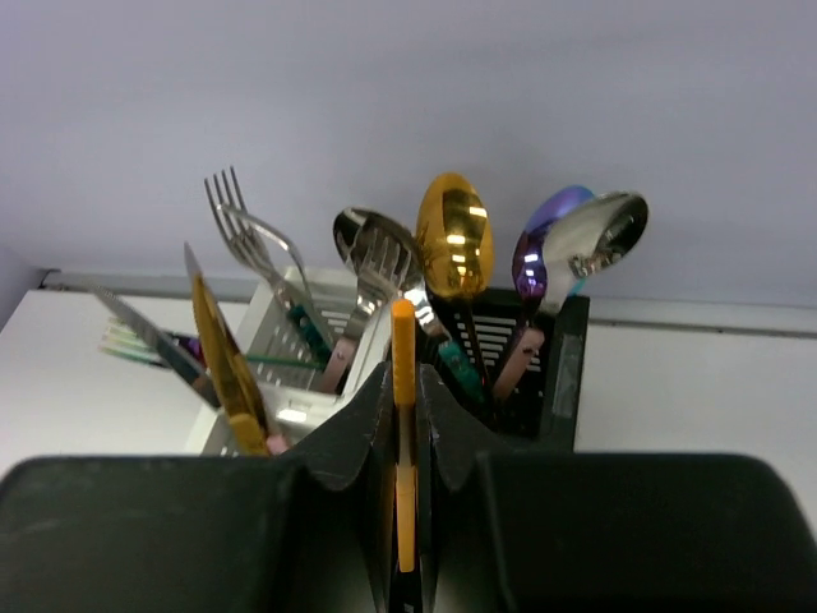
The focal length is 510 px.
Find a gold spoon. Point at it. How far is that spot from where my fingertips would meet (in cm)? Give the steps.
Where the fingertips would meet: pixel (404, 375), depth ≈ 14.9 cm
Gold spoon: pixel (455, 239), depth ≈ 26.4 cm
Ahead = object depth − fingertip depth = 26.4 − 14.9 = 11.5 cm
Right of the fingertips ≈ 2.7 cm
Down from the fingertips ≈ -5.5 cm
Distance = √(ahead² + right² + down²) = √(11.5² + 2.7² + (-5.5)²) = 13.0 cm
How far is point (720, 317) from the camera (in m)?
0.382
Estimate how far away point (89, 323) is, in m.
0.566
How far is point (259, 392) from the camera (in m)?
0.286
